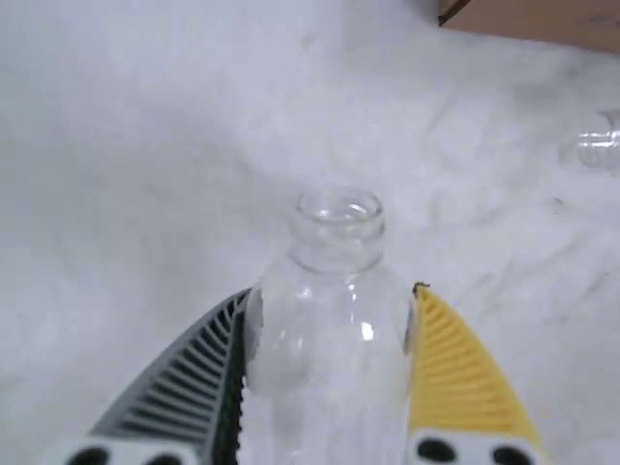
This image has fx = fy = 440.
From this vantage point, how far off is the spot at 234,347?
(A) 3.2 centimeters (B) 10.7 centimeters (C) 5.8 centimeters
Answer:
B
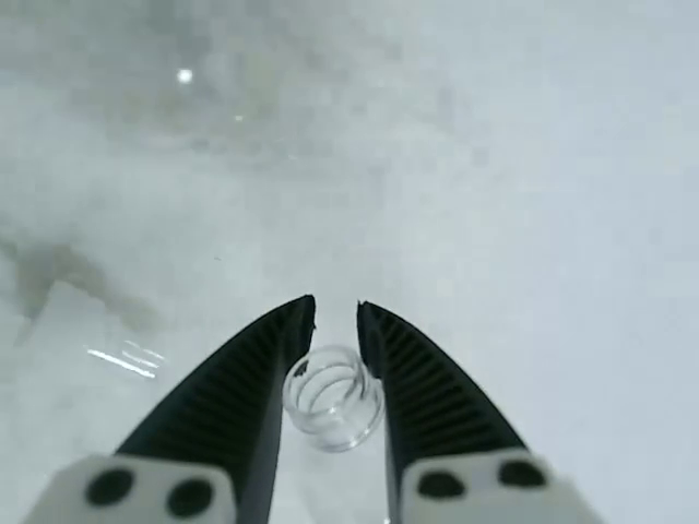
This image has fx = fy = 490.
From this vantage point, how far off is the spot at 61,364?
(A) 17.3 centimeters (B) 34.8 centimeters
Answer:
A
